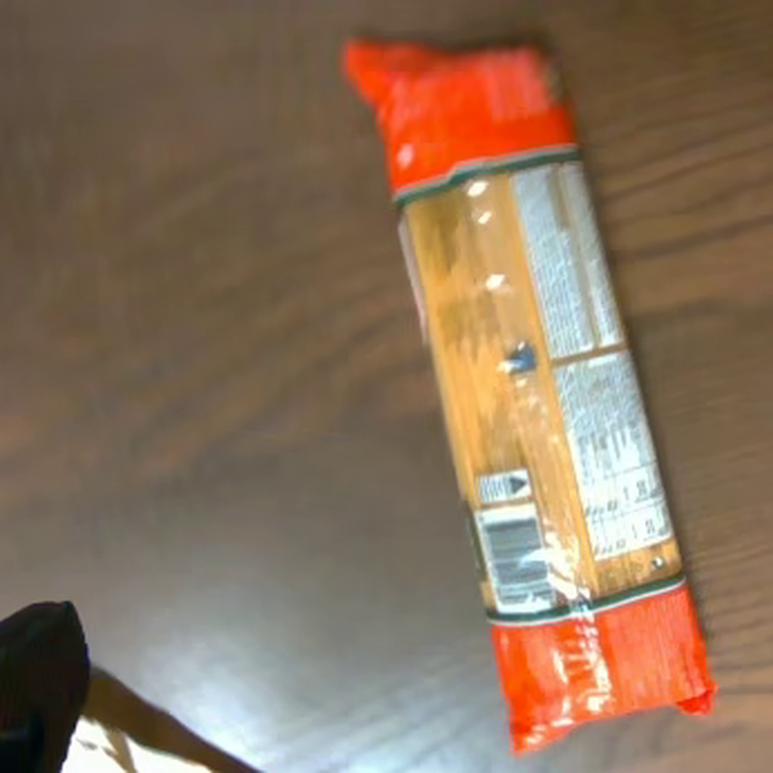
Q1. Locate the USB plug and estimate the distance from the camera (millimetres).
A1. I can't tell, because I don't see any USB plug.

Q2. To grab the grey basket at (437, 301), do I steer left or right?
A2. This image doesn't seem to have a grey basket in it.

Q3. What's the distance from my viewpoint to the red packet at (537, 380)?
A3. The distance from the camera to the red packet at (537, 380) comes out to 291 millimetres.

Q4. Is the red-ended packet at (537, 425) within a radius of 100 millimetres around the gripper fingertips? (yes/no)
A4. no

